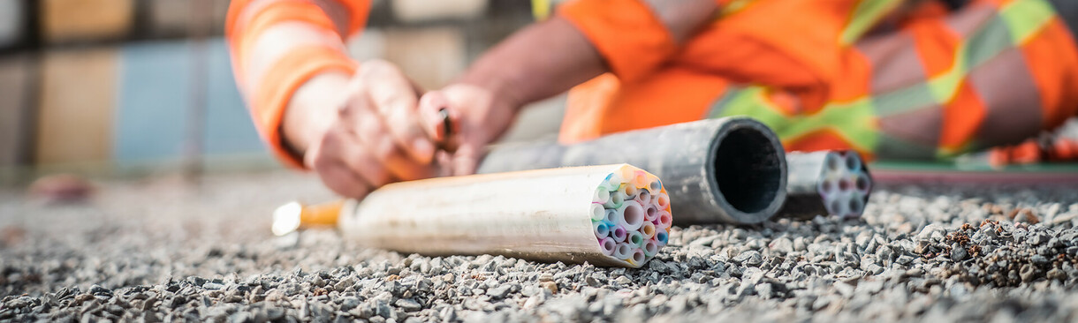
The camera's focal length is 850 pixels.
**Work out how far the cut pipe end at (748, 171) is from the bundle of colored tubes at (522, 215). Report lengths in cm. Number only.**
16.1

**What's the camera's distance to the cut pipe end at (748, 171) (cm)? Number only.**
54.7

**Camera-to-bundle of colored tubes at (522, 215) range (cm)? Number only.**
48.0

